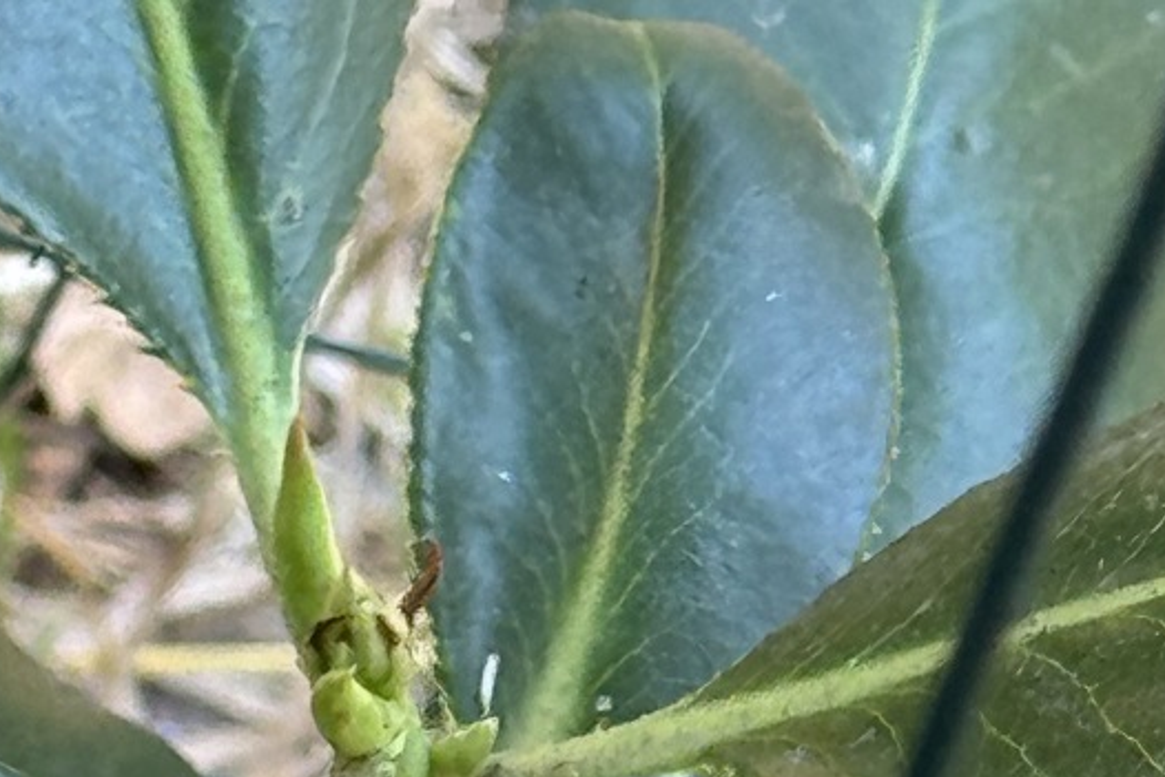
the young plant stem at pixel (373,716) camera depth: 8.9in
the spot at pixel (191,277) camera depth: 9.6in
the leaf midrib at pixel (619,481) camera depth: 10.0in
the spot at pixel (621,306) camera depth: 10.1in
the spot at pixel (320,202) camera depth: 9.7in
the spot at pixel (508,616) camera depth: 9.8in
